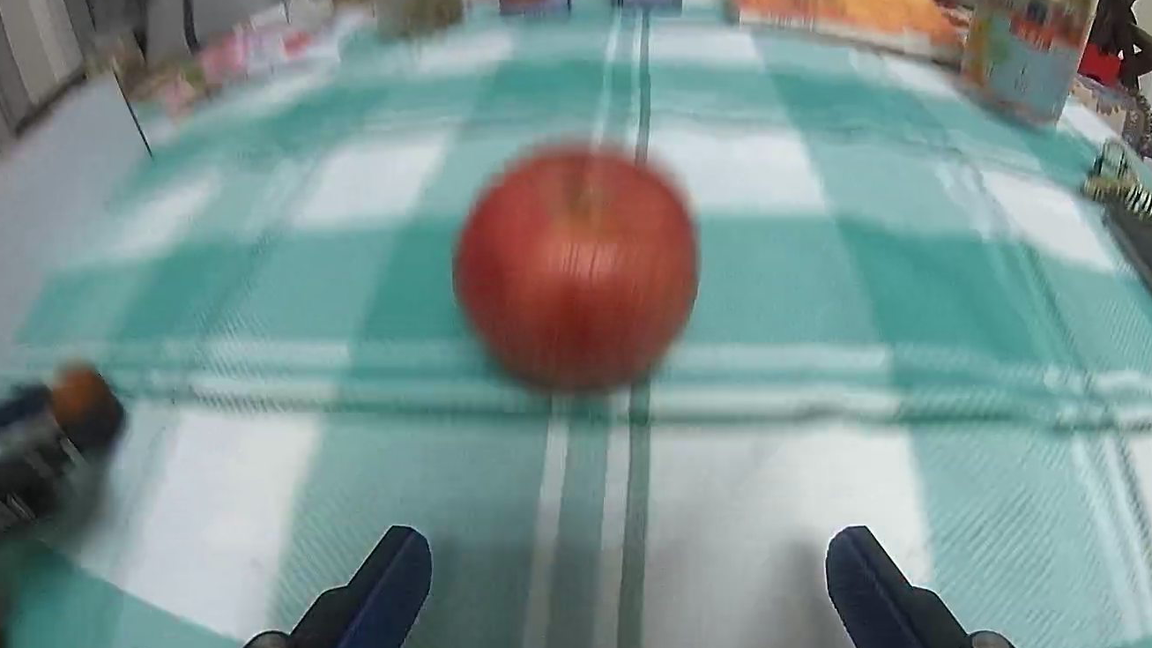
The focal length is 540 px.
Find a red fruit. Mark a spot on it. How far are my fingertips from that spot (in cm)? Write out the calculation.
Where the fingertips would meet: at (629, 533), depth ≈ 12.9 cm
Red fruit: at (575, 256), depth ≈ 12.1 cm
Forward = object depth - fingertip depth = 12.1 - 12.9 = -0.8 cm
Right of the fingertips ≈ -1.2 cm
Down from the fingertips ≈ -6.5 cm
Total distance = √(forward² + right² + down²) = √((-0.8)² + (-1.2)² + (-6.5)²) = 6.7 cm
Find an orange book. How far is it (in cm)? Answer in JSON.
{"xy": [859, 6], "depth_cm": 34.9}
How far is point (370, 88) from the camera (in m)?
0.311
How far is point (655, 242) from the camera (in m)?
0.125
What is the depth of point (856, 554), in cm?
9.8
